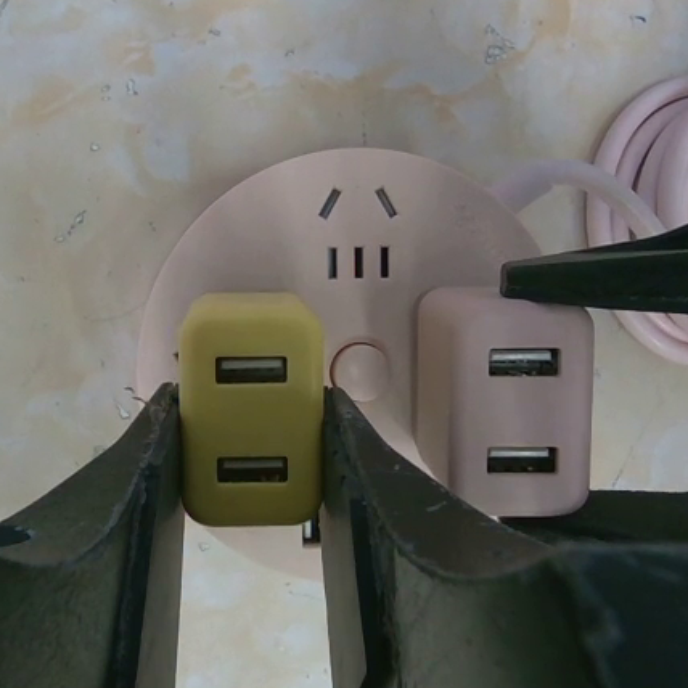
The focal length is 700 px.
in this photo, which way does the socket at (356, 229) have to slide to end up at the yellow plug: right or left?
left
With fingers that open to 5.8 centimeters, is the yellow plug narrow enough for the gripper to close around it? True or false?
True.
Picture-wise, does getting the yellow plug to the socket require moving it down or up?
up
